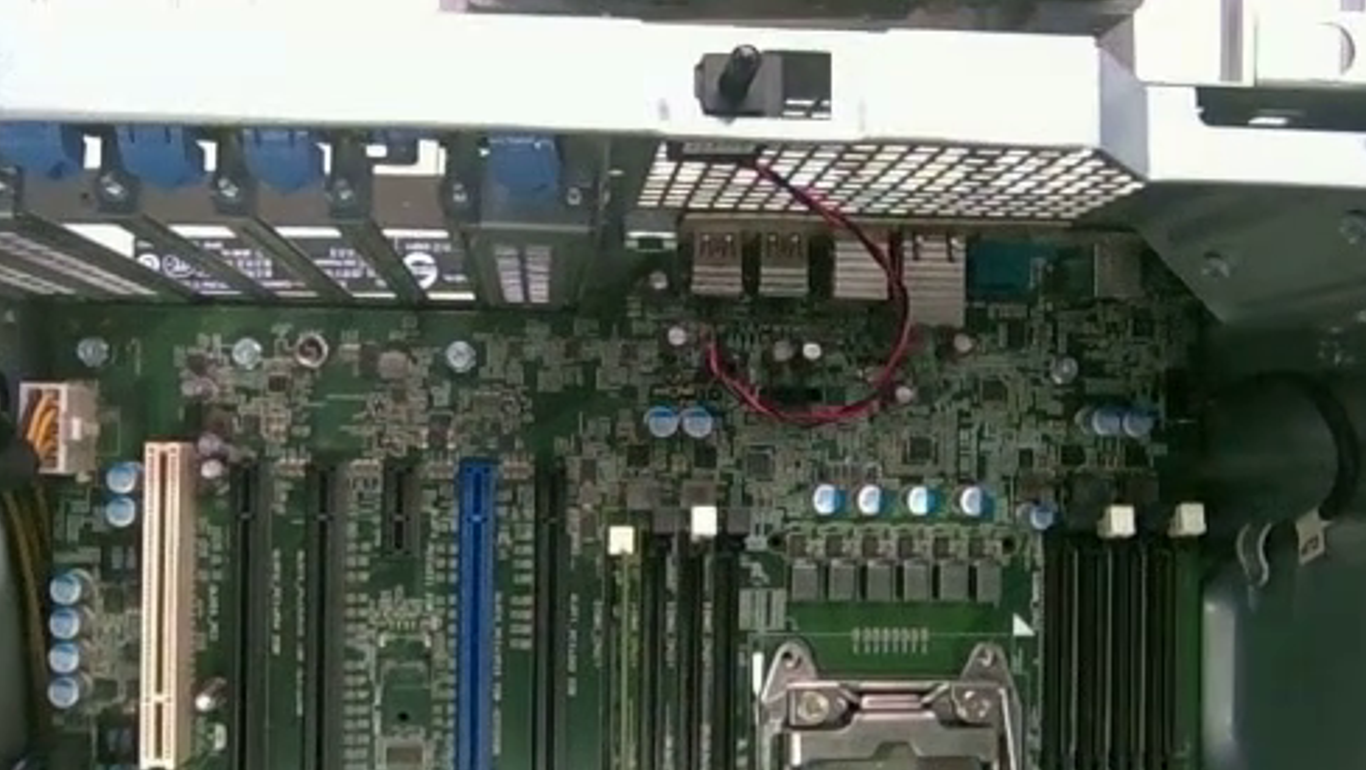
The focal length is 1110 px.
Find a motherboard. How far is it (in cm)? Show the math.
Location: (435, 589)
Opposite edges: (51, 681), (1051, 617)
Size in pixels = sqrt((1051 - 51)^2 + (681 - 617)^2) = 1002 px
True size ≈ 27.9 cm
Distance = focal length * true size / size in pixels = 1110 * 27.9 / 1002 = 30.9 cm
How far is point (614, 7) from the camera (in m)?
0.283
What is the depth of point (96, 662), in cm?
30.2
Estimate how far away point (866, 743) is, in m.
0.306
